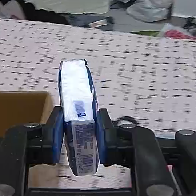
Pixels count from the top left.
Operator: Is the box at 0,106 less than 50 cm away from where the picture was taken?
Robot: Yep
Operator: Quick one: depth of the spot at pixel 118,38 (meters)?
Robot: Approx. 0.613 m
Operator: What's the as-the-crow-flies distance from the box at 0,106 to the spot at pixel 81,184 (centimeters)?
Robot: Approx. 15.0 cm
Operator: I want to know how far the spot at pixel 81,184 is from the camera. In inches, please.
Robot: Approx. 13.6 in
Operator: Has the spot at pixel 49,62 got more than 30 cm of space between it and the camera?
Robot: Yep
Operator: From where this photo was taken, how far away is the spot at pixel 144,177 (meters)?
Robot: Approx. 0.068 m
